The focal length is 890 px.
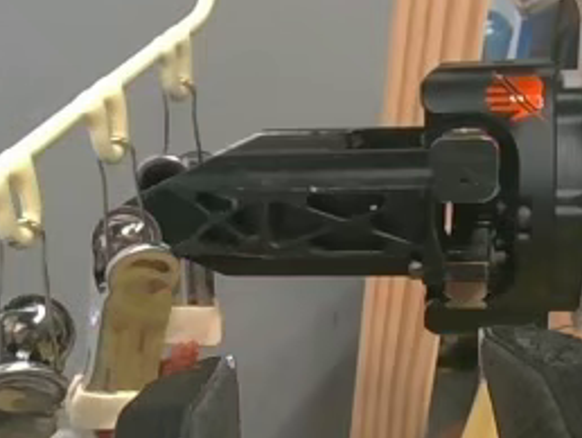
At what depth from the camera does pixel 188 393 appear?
0.088 meters

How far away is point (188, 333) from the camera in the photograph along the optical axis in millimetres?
174

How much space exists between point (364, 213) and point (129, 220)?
0.047 meters

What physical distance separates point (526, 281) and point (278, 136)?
0.198ft

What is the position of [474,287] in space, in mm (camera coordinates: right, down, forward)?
(39, 14, 184)

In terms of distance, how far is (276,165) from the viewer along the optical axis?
0.184m

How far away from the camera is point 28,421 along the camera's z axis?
0.145m

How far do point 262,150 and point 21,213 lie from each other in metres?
0.063

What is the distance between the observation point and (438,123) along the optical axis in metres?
0.181

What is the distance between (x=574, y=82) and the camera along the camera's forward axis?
184 millimetres

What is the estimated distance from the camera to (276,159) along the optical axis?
0.185 meters

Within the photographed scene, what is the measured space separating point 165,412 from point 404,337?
392mm

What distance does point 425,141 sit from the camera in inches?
7.23

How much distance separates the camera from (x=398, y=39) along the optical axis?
16.81 inches

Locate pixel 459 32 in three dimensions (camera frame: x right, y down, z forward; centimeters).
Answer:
(7.7, -8.4, 41.4)

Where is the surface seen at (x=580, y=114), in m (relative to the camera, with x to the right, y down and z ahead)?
(0.058, -0.021, 0.179)
